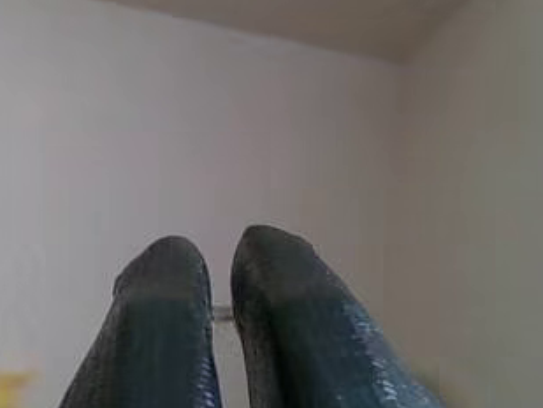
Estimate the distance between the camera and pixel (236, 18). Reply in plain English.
The distance between the lens and pixel (236, 18) is 40.4 in.
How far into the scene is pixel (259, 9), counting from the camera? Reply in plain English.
Judging by eye, pixel (259, 9) is 39.4 in from the camera.
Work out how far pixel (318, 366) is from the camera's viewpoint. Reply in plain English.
In this image, the depth of pixel (318, 366) is roughly 2.6 in.
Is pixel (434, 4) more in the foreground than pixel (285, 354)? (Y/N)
N
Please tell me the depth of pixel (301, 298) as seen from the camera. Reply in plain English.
In camera coordinates, pixel (301, 298) has a depth of 2.9 in.
